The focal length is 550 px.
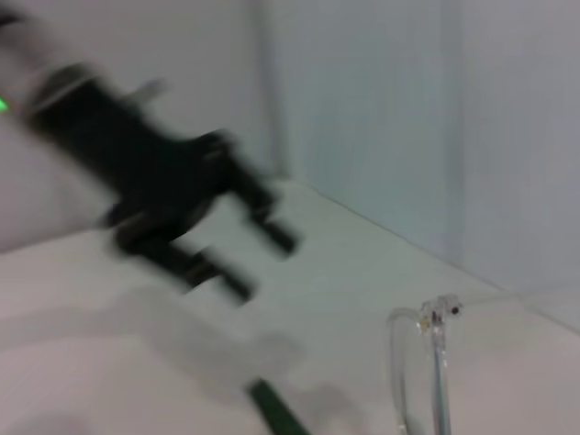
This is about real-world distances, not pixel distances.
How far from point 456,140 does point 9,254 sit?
0.63 meters

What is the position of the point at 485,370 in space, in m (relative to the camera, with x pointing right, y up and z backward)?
(0.189, -0.148, -0.540)

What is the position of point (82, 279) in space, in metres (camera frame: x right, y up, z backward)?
(-0.270, -0.081, -0.729)

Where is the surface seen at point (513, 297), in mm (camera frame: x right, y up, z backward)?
(254, -91, -634)

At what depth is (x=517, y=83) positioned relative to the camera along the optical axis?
53.2cm

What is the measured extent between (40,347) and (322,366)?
0.987ft

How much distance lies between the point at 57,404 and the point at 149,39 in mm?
535

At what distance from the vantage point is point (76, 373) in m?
0.56

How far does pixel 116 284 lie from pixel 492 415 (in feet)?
1.53

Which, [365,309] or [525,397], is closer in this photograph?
[525,397]

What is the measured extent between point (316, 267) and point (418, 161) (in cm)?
18.9

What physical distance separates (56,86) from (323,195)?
622 millimetres

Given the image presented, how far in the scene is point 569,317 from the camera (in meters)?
0.57

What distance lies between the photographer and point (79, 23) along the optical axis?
2.553ft

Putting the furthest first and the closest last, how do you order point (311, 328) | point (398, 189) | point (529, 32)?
point (398, 189) → point (311, 328) → point (529, 32)

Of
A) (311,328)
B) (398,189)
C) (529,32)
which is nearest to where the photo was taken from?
(529,32)

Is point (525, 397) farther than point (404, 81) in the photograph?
No

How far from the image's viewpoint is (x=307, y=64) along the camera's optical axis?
33.29 inches

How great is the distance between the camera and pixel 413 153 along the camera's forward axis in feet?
2.29

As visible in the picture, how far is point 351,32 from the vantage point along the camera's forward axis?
2.406 ft

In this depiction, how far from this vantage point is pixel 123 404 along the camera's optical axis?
1.689ft

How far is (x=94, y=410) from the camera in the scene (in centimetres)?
51.0

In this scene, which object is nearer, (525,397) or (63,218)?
(525,397)
